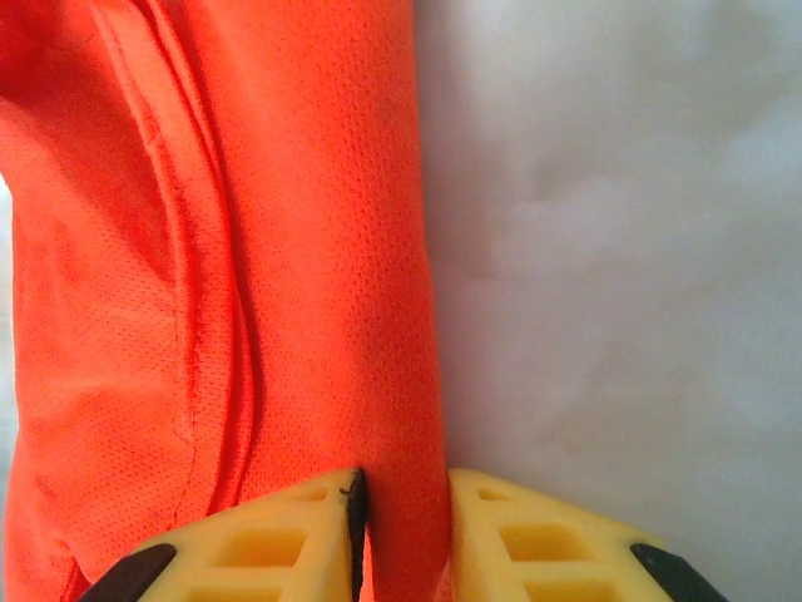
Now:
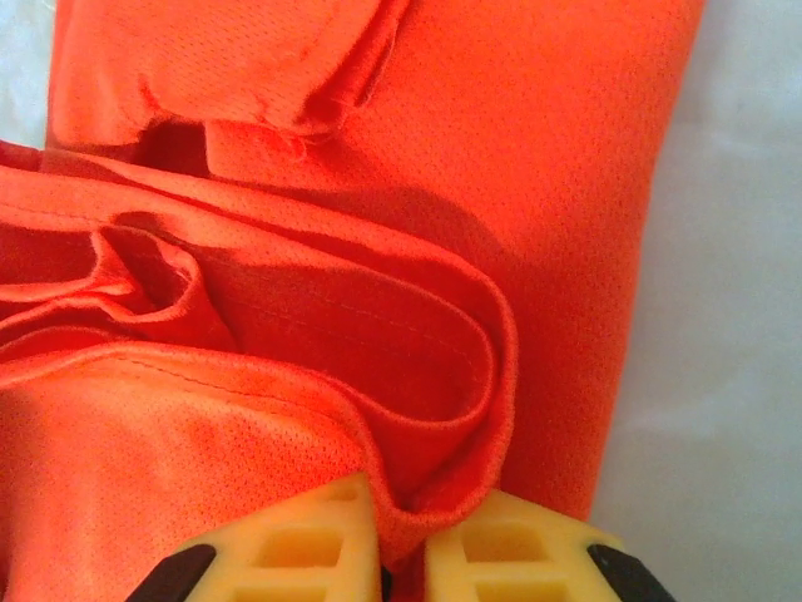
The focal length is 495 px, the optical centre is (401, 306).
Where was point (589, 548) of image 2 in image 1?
on the gripper
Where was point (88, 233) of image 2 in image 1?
out of view
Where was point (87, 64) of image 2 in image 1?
out of view
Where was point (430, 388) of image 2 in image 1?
out of view
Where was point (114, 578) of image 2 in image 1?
out of view
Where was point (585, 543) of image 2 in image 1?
on the gripper
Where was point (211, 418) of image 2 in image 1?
out of view
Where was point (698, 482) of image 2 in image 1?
out of view
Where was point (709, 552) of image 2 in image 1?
out of view
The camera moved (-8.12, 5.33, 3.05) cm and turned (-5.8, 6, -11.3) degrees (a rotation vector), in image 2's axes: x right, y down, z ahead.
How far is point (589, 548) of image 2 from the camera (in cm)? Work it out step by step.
In image 1: it moves with the camera, so can't triangulate
Estimated depth ≈ 6.2 cm
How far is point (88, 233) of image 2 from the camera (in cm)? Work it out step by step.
In image 1: out of view, so can't triangulate
Estimated depth ≈ 11.4 cm
